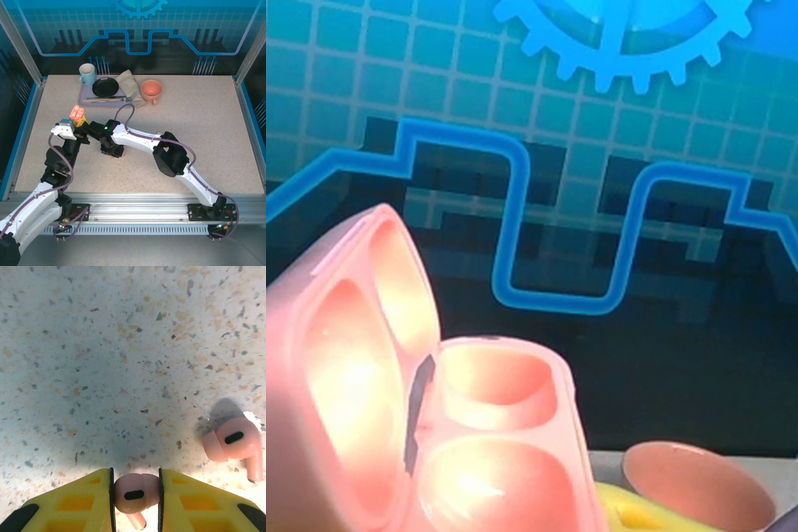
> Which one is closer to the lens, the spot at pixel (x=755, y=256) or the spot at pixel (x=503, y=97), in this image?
the spot at pixel (x=503, y=97)
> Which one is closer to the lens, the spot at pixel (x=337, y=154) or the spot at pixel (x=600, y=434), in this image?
the spot at pixel (x=337, y=154)
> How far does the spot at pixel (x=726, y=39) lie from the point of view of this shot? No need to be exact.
approximately 62 centimeters
